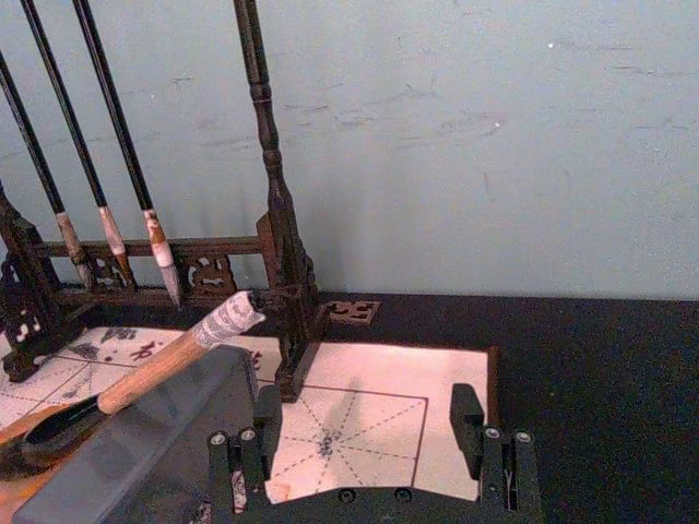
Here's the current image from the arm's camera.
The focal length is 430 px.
pixel (499, 219) depth estimate	37 cm
distance camera to pixel (123, 380)	21 cm
camera-to-pixel (351, 192) distance	40 cm
pixel (172, 250) / pixel (514, 32) distance	30 cm
nearer item, pixel (252, 277) vs pixel (514, 32)	pixel (514, 32)
pixel (381, 103) z distance from camera	36 cm
3D dist pixel (381, 103) to pixel (351, 192)	8 cm
pixel (172, 250) camera range	33 cm
